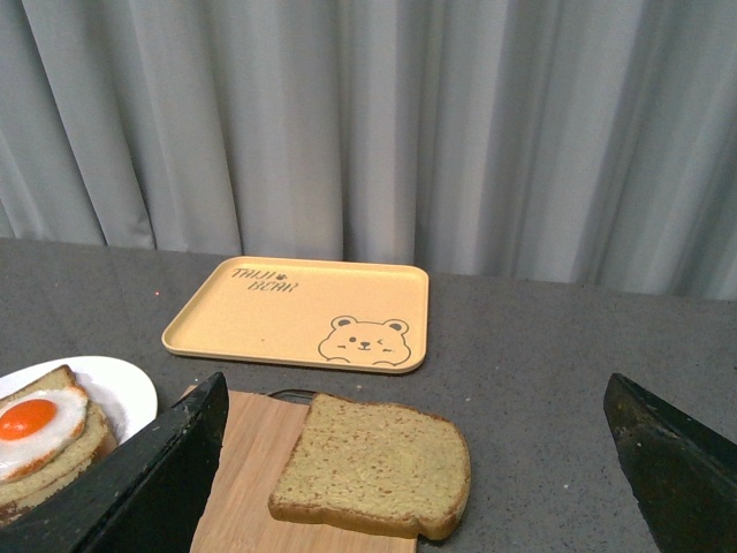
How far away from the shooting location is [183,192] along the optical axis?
2.197 ft

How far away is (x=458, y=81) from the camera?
1.909 feet

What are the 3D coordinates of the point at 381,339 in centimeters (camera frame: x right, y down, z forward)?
(1.5, 6.8, 54.6)

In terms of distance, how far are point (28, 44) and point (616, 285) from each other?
88.4cm

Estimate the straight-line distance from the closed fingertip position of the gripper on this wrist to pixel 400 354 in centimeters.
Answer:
42.4

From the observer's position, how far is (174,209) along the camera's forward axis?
69.2cm

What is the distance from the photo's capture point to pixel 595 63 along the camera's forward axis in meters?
0.538

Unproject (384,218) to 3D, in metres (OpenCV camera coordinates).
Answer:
(0.022, -0.092, 0.666)

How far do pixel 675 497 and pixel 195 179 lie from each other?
679 millimetres

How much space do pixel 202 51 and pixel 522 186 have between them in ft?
1.517

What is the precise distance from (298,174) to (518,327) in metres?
0.358

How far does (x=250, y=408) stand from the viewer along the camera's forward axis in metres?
0.423

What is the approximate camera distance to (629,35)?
510 millimetres

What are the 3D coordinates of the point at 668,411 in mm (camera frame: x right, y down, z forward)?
(55, 24, 83)

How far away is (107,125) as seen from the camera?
0.639 meters

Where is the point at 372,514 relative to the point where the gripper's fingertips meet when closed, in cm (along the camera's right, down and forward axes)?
(-0.5, 14.9, 23.6)

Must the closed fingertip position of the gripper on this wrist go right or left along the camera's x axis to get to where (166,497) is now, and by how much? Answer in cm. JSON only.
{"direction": "left", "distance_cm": 4.1}

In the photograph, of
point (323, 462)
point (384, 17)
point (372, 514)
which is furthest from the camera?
point (384, 17)

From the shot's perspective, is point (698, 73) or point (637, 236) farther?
point (637, 236)

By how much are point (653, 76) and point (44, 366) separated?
771 mm

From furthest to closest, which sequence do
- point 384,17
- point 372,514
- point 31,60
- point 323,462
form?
point 31,60 > point 384,17 > point 323,462 > point 372,514

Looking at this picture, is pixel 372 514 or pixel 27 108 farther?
pixel 27 108

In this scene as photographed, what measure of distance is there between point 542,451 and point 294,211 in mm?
448

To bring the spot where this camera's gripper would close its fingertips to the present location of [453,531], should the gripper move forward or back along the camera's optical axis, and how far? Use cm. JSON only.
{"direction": "forward", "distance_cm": 24.9}

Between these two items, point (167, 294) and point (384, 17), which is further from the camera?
point (167, 294)

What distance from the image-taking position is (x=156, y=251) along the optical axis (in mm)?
743

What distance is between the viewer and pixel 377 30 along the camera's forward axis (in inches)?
21.29
